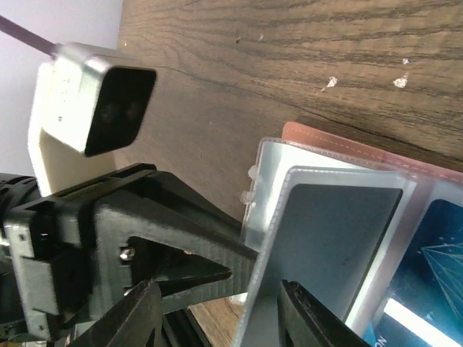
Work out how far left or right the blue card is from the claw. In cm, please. 6.6 centimeters to the right
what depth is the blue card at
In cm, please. roughly 10.1 centimeters
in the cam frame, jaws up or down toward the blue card down
